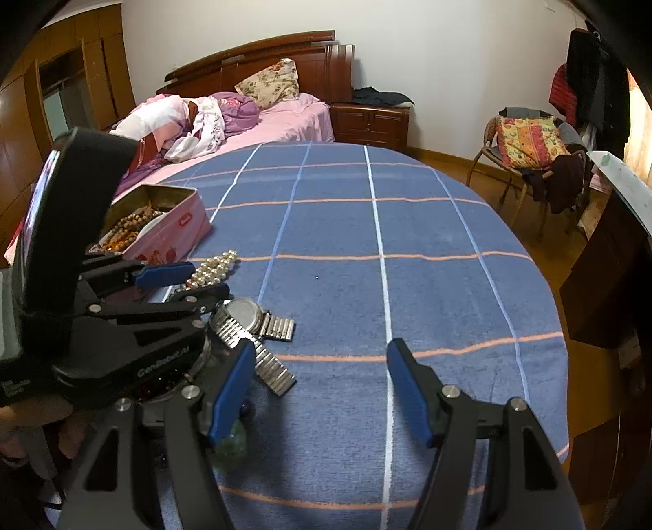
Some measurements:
Of pixel [286, 178] and pixel [418, 84], the one farther from the camera is pixel [418, 84].
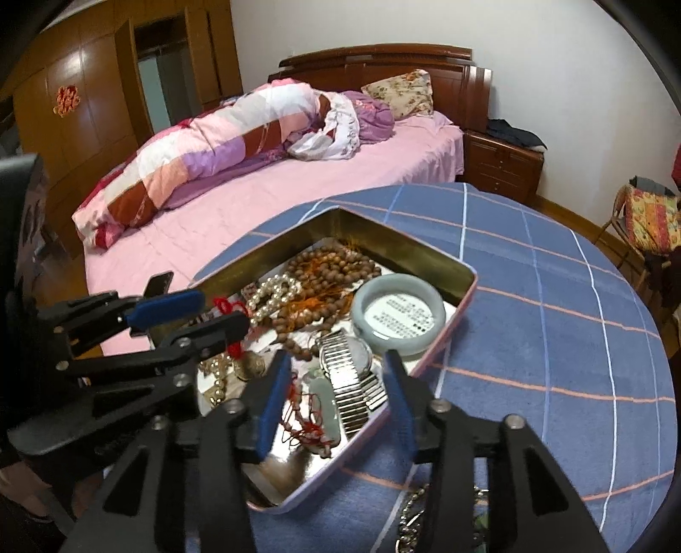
Of pixel [324, 120] and pixel [285, 232], the one farther from the camera is pixel [324, 120].
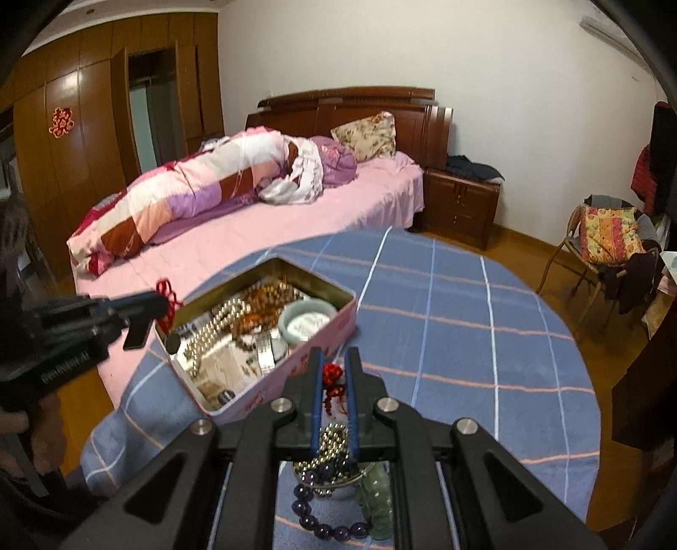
Of pixel [285, 422] and pixel [342, 332], the one farther from the camera is pixel [342, 332].
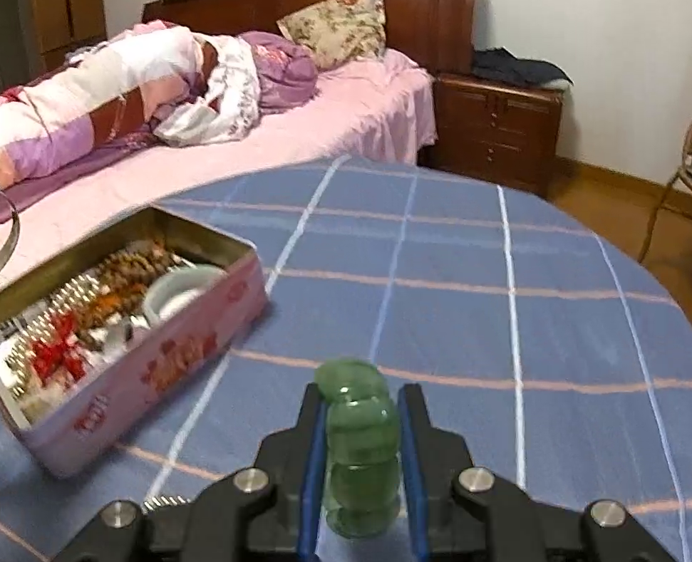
Of pixel [371, 461] and pixel [365, 17], the one farther from the camera is pixel [365, 17].
